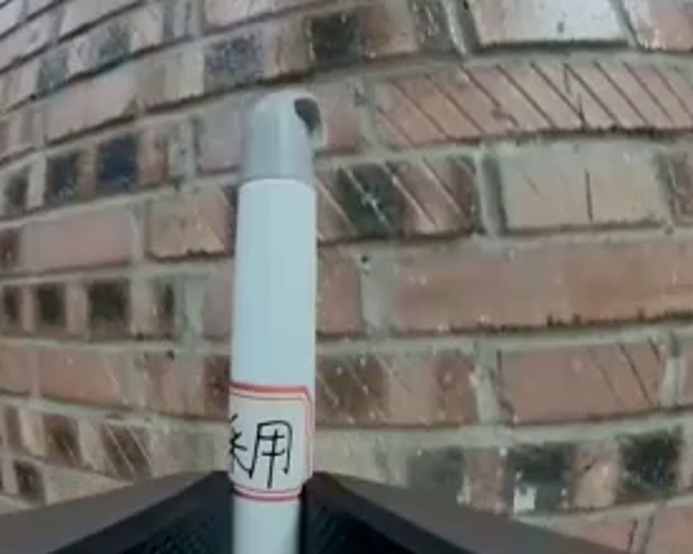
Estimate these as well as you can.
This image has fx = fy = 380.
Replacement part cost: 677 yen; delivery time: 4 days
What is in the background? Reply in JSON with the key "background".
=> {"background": "brick-patterned surface"}
How long would a straight line from the red-edged label at (265, 454) to point (565, 421) be? Round it. Say it as you would aloud.
=> Twenty-one centimetres
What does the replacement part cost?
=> 677 yen
does point (154, 328) sit further than 10 centimetres away from the lens
True or false?
=> True
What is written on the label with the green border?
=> The label's border is red, not green.
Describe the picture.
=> A white cylindrical object with a grey tip and a red-bordered, handwritten label is held up by a dark gripper in front of a brick-patterned surface.
